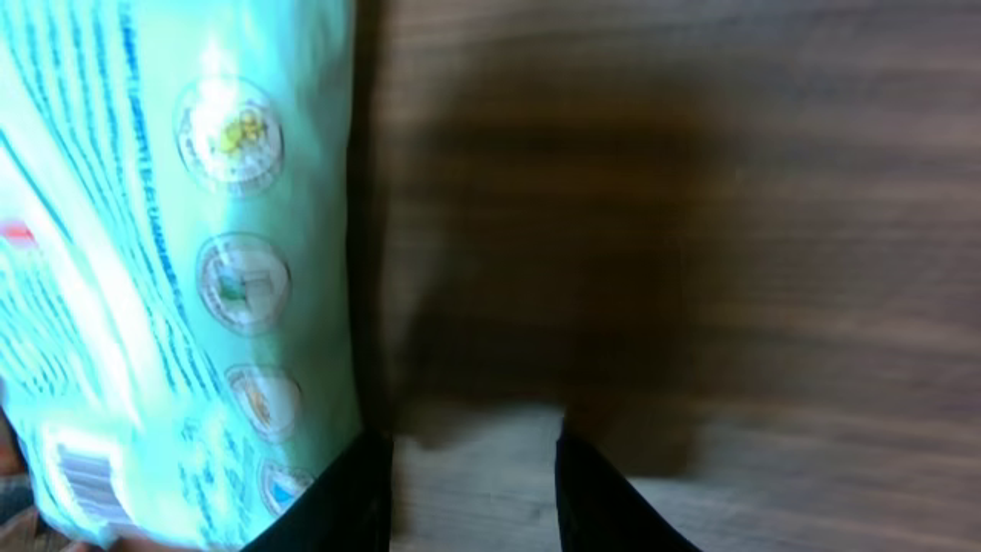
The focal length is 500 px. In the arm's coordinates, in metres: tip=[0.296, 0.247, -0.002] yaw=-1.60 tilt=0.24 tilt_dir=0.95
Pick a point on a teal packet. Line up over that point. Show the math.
Teal packet: pixel (114, 328)
Spot straight below the gripper: (492, 433)
Gap right in the picture ~ -0.071 m
Gap up in the picture ~ 0.023 m
Picture right, in the arm's axes = (cos(yaw), sin(yaw)) = (cos(-1.60), sin(-1.60)) = (-0.029, -1.000)
Picture up, in the arm's axes = (-sin(yaw), cos(yaw)) = (1.000, -0.029)
Move = gap right * picture right + gap up * picture up = -0.071 * (-0.029, -1.000) + 0.023 * (1.000, -0.029) = (0.025, 0.070) m
New position = tip + move = (0.296, 0.247) + (0.025, 0.070) = (0.321, 0.317) m
Length of the move = sqrt(0.025**2 + 0.070**2) = 0.074 m
Lined up before the move (within 0.02 m)? 0.074 >= 0.02, so no
